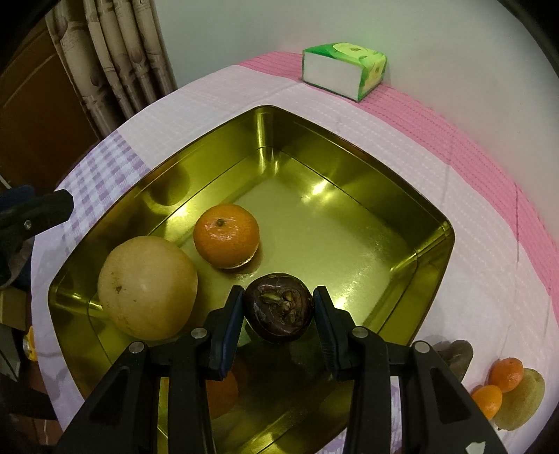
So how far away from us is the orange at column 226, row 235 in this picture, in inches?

roughly 4.7in

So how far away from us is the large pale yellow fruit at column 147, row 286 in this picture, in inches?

roughly 3.7in

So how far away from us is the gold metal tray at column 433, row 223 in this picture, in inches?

roughly 4.5in

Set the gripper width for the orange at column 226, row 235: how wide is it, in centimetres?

roughly 4.1cm

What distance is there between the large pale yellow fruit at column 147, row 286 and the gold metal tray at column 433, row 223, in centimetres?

roughly 17.2cm

